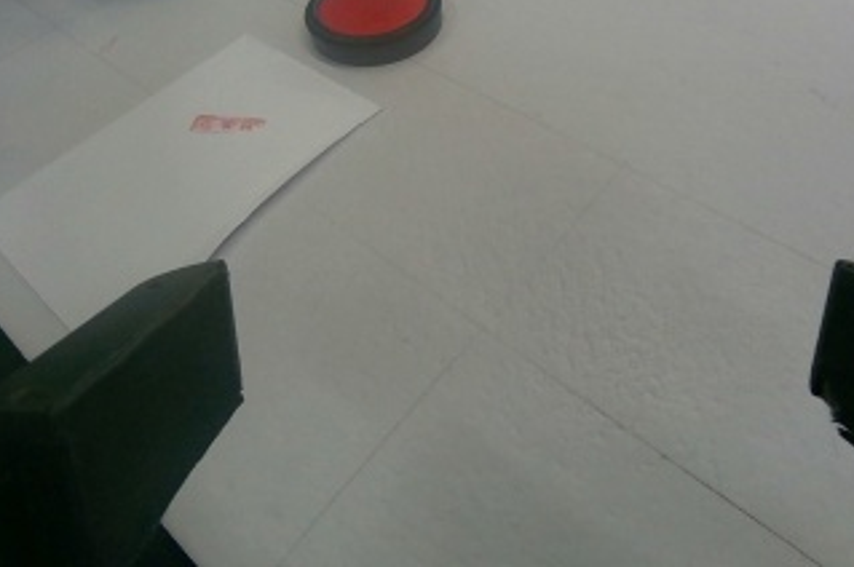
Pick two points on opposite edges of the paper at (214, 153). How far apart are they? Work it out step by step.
Physical size: about 14.8 cm
Edge pixels: (27, 278), (326, 80)
Apparent size = sqrt((326 - 27)^2 + (278 - 80)^2) = 359 px
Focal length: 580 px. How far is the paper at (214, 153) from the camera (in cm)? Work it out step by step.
Distance = focal length * physical size / apparent size = 580 * 14.8 / 359 = 23.9 cm
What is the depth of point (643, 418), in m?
0.178
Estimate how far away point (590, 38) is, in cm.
28.2
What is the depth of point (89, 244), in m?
0.232
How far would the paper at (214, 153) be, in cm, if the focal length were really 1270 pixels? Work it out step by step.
Distance = focal length * physical size / apparent size = 1270 * 14.8 / 359 = 52.4 cm
